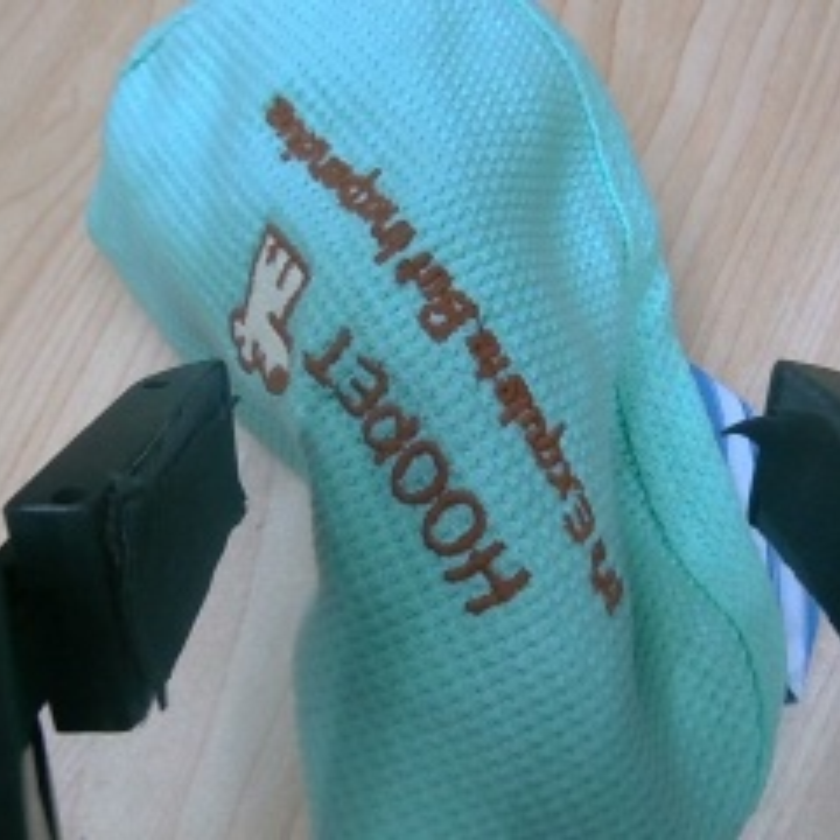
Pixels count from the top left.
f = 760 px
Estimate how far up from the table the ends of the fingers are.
5.0 cm
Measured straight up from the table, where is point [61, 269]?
0.0 cm
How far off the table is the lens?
15.8 cm
